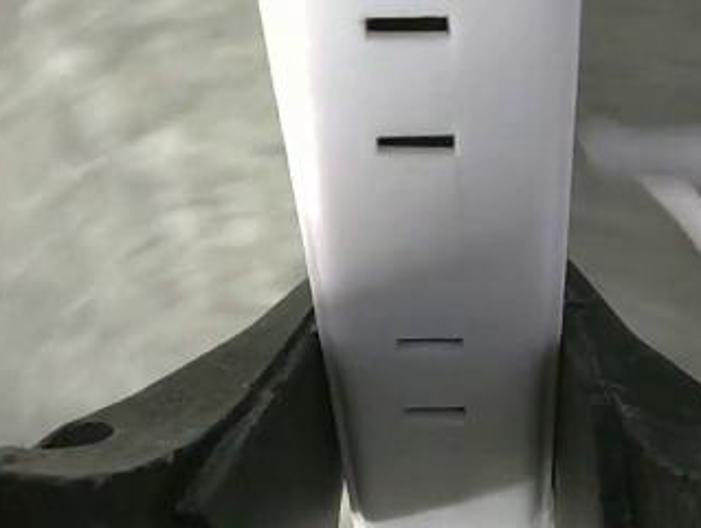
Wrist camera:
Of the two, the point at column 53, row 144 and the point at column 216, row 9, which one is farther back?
The point at column 53, row 144.
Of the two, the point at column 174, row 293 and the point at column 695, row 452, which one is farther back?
The point at column 174, row 293.
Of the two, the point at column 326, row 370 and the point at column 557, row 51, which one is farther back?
The point at column 326, row 370.
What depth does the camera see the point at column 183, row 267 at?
11 inches, roughly.
